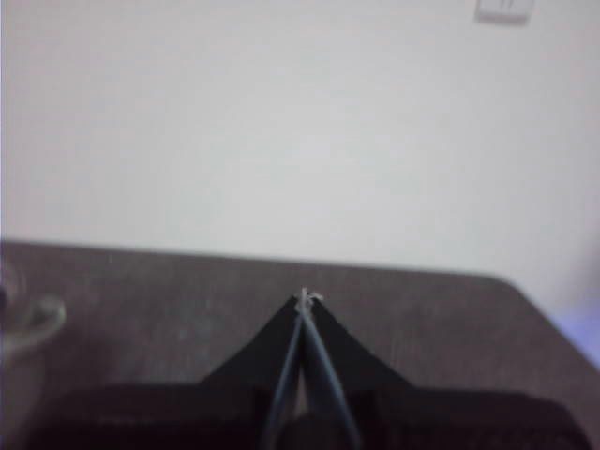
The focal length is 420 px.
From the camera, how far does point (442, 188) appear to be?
0.769m

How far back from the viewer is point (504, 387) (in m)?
0.517

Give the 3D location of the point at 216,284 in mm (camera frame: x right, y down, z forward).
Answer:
(-151, 101, 698)

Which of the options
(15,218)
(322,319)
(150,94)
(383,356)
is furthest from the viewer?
(15,218)

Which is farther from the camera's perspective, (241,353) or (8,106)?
(8,106)

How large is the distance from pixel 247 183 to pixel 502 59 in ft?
1.556

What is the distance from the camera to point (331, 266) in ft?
2.641

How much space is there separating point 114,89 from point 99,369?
0.464 metres

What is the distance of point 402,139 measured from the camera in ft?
2.429

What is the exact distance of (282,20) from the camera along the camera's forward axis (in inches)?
26.32

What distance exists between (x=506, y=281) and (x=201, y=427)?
0.861 meters

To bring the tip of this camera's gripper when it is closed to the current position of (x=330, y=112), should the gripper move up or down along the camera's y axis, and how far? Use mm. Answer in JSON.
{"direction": "up", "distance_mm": 218}

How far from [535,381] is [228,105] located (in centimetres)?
61.6

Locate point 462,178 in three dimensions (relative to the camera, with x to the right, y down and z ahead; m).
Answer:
(0.278, -0.081, 0.759)

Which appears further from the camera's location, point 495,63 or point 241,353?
point 495,63

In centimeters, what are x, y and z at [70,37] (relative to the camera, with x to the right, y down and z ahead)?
(-37.8, -29.9, 67.7)

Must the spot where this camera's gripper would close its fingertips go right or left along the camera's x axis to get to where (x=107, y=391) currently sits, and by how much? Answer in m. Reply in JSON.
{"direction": "left", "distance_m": 0.027}

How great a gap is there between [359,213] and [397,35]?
31.0 cm

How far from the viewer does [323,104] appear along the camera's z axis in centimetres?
72.6

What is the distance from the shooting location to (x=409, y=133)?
736 mm

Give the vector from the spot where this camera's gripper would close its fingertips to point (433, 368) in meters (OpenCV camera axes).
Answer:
(0.160, 0.159, 0.405)

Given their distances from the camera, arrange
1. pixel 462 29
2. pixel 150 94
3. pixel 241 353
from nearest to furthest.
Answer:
pixel 241 353 < pixel 462 29 < pixel 150 94

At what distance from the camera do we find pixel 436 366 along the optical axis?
546mm

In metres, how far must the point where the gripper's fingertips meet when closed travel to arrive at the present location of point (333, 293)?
0.577

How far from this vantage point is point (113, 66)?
2.291 ft

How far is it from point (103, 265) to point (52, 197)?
0.588ft
